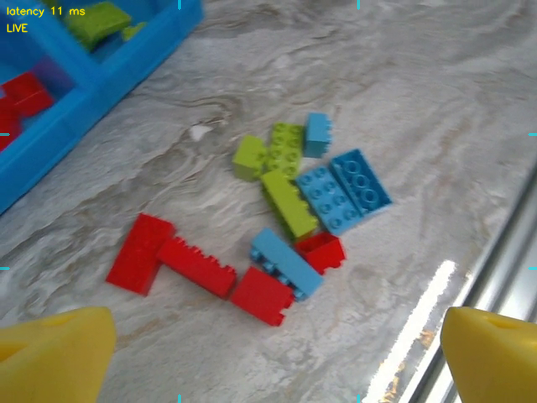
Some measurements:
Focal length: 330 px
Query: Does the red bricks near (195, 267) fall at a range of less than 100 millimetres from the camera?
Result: no
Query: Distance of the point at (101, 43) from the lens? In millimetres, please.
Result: 374
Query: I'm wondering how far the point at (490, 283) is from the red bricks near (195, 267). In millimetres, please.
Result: 262
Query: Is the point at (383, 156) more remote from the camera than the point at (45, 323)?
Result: yes
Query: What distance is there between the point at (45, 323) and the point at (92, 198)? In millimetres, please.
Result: 259
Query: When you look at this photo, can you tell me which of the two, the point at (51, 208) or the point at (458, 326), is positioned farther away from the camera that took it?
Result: point at (51, 208)
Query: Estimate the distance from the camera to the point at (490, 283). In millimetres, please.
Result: 296
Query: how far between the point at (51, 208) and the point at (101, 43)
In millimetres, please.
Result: 201
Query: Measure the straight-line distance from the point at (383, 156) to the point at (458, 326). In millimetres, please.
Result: 276
